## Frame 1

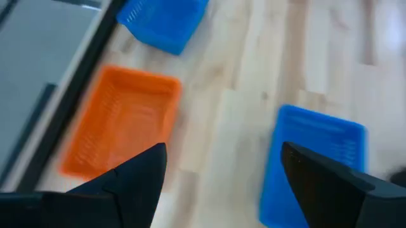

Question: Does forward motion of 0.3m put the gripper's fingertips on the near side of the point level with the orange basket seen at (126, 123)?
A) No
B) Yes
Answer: A

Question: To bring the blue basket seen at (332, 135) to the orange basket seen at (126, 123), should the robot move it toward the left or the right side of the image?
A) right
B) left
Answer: B

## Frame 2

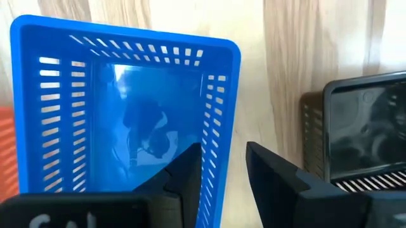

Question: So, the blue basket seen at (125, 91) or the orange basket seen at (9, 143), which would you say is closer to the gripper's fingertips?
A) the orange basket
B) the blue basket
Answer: B

